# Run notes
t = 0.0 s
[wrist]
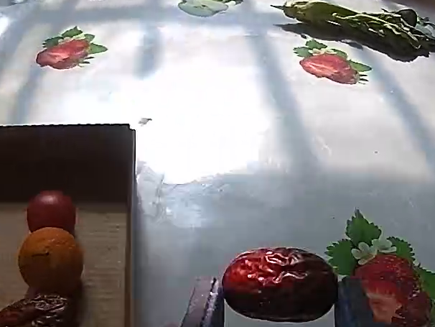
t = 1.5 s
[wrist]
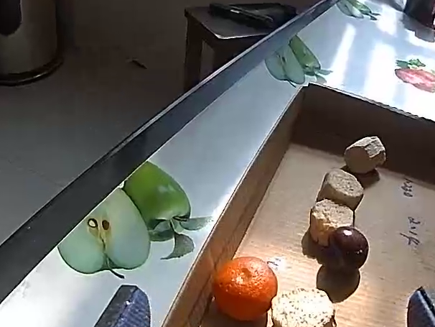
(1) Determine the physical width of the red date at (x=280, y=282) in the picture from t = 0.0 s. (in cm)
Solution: I'd say 2.1 cm.
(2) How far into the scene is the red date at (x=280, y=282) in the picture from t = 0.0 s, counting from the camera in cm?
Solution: That's 11.4 cm.
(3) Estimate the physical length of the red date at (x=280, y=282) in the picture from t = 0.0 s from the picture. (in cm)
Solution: It measures roughly 3.1 cm.
